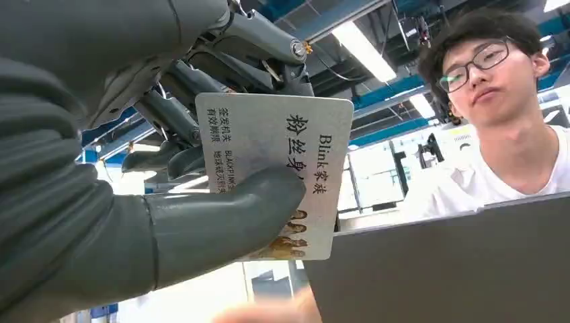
### Is the spot at pixel (207, 299) nearer the camera than the spot at pixel (335, 305) is? Write 1 for yes and 0 for no.
0

### What distance is there between the spot at pixel (207, 299) and the spot at pixel (335, 305)? A rough figure will do. Don't use digits.
fourteen inches

